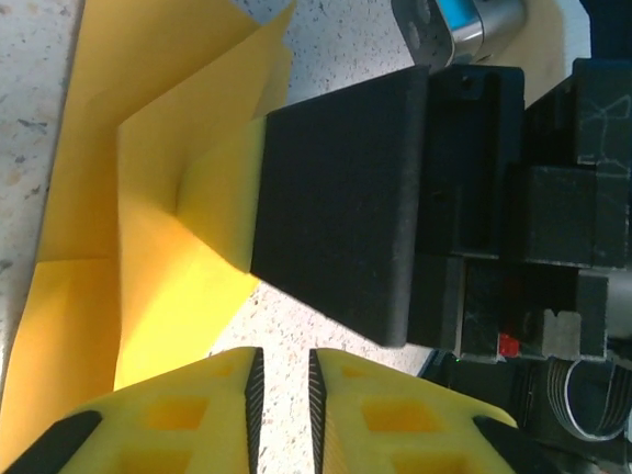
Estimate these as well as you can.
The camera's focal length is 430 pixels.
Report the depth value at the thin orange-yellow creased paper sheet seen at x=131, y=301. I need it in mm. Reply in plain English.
About 129 millimetres.
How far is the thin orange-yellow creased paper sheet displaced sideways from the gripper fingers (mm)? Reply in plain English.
That's 47 millimetres left.
